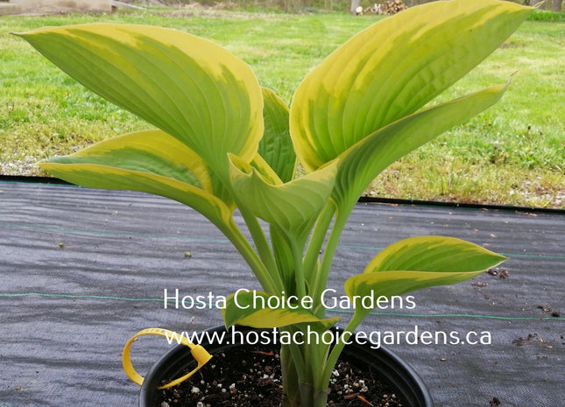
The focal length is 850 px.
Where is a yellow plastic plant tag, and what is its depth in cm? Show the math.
Location: (166, 333)
Endpoints: (122, 357), (210, 354)
Span in pixels = √((210 - 122)² + (357 - 354)²) = 88 px
Physical span ≈ 6.2 cm
Distance = focal length × physical span / span in pixels = 850 × 6.2 / 88 = 59.9 cm
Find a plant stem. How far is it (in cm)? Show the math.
Location: (328, 262)
Endpoints: (316, 315), (341, 212)
Span in pixels = √((341 - 316)² + (315 - 212)²) = 106 px
Physical span ≈ 7.0 cm
Distance = focal length × physical span / span in pixels = 850 × 7.0 / 106 = 56.1 cm
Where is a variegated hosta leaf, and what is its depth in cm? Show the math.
Location: (165, 83)
Endpoints: (18, 34), (262, 127)
Span in pixels = √((262 - 18)² + (127 - 34)²) = 261 px
Physical span ≈ 13.5 cm
Distance = focal length × physical span / span in pixels = 850 × 13.5 / 261 = 44.0 cm
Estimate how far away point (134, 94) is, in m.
0.45
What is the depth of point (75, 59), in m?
0.43
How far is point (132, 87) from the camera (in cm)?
44.4
